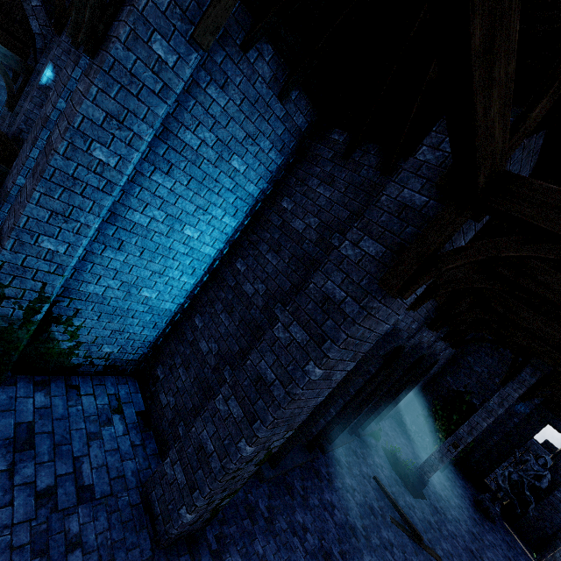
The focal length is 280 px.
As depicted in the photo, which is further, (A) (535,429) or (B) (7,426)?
(A) (535,429)

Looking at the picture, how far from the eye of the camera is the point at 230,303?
5.66 metres

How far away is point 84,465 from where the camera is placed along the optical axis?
4.71 m

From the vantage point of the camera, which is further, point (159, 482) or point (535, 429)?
point (535, 429)

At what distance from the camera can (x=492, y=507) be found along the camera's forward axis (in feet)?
44.8

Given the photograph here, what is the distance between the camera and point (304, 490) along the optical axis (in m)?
7.41

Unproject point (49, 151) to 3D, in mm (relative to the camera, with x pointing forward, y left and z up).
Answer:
(3572, 2942, 1647)

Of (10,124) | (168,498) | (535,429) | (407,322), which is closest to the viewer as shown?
(168,498)

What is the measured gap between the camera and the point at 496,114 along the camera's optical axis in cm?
217

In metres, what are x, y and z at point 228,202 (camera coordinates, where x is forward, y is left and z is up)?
(5.48, 1.02, 1.53)

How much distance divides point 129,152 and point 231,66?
199 cm

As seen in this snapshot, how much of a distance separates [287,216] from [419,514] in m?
11.7

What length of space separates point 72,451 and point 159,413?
5.10 ft

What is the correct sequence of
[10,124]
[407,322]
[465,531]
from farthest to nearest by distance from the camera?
[465,531] → [10,124] → [407,322]

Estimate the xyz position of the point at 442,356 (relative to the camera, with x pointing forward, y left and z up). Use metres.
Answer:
(13.18, -7.60, -3.56)

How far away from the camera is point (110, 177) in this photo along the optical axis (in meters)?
3.89

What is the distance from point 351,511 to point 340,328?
7384 millimetres

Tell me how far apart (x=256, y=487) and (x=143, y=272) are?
550 cm

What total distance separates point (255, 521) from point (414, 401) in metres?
13.5

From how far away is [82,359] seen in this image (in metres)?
5.75

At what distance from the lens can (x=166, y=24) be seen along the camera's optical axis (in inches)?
130

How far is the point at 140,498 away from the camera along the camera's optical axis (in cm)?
482

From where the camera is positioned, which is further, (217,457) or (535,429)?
(535,429)
